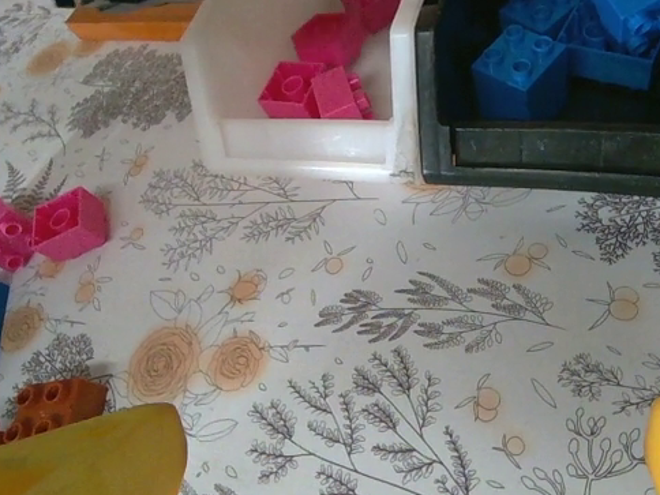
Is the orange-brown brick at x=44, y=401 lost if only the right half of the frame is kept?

Yes

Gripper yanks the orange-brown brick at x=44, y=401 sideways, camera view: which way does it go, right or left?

Right

